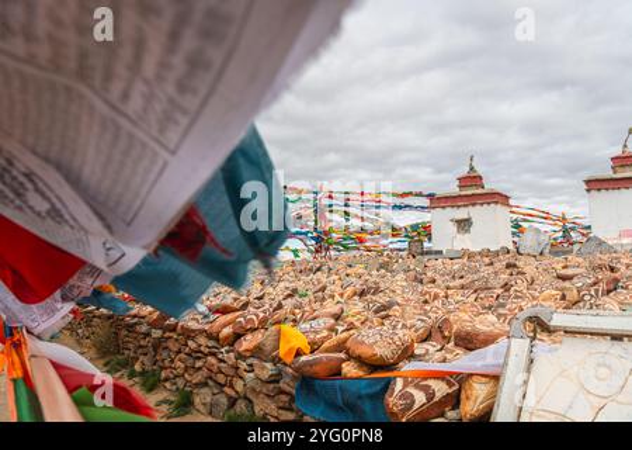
the mani stone at 381,346 depth estimate (m) ... 2.8
Euclidean distance the mani stone at 381,346 to the surface at 281,66 (m) ... 1.8
the surface at 48,41 / the surface at 165,89 distance (m) ... 0.3
the surface at 281,66 depth estimate (m) ... 1.3
the surface at 48,41 distance from viewpoint (m) ... 1.4
